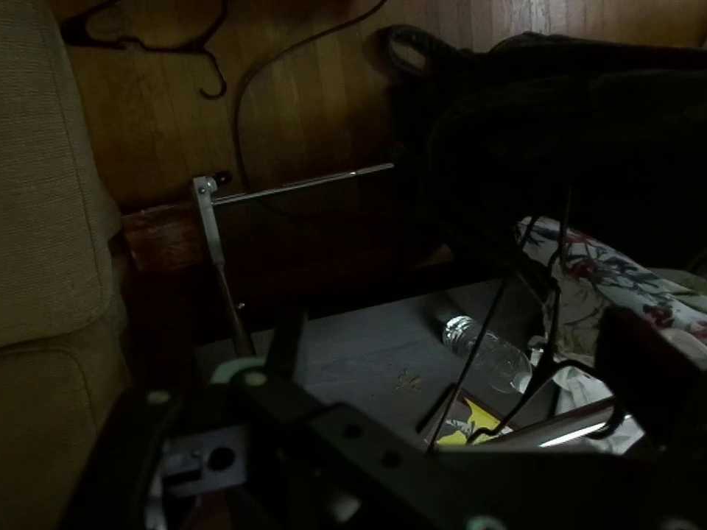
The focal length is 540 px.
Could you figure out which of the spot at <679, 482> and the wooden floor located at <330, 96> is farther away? wooden floor located at <330, 96>
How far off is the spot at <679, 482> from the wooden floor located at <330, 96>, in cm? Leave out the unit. 119.1
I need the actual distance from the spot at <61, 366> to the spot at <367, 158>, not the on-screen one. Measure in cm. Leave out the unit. 78.8
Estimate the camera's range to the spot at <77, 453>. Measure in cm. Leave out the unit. 73.0
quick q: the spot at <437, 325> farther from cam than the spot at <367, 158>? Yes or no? No
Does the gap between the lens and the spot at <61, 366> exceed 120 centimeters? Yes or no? No
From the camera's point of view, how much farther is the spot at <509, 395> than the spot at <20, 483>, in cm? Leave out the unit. 21.1
